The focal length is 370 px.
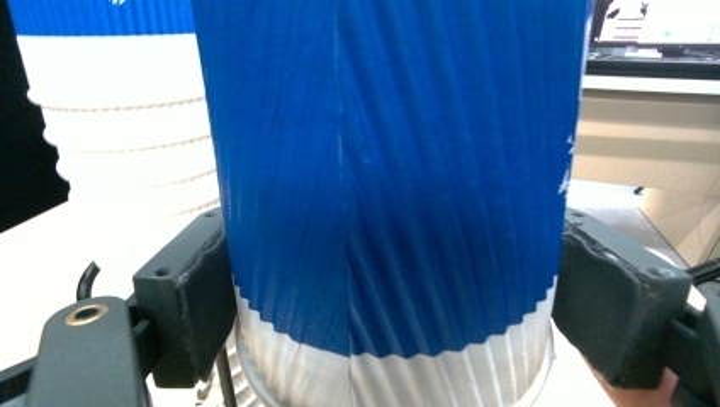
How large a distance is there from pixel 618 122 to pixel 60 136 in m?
1.610

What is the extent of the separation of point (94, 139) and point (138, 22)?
47mm

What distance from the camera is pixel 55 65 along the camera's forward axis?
0.129m

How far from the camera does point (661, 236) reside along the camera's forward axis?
170.0 centimetres

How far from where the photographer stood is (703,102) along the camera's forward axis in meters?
1.234

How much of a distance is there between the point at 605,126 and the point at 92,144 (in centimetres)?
159.0

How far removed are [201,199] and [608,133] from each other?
1.567 metres

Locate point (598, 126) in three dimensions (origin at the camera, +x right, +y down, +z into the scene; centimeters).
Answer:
(88.5, -28.8, 134.7)

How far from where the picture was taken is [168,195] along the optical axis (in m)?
0.154

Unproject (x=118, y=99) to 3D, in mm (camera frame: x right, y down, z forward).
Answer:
(-87, -38, 133)

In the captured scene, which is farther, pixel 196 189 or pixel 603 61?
pixel 603 61

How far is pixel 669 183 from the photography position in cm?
136.9

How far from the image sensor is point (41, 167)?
3.467 ft

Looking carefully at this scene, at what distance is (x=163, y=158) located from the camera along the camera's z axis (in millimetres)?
148

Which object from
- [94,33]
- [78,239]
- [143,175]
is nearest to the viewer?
[94,33]

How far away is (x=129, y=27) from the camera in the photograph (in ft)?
0.420

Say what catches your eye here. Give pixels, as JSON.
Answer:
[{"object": "cup", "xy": [391, 170]}]

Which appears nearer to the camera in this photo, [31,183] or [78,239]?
[78,239]
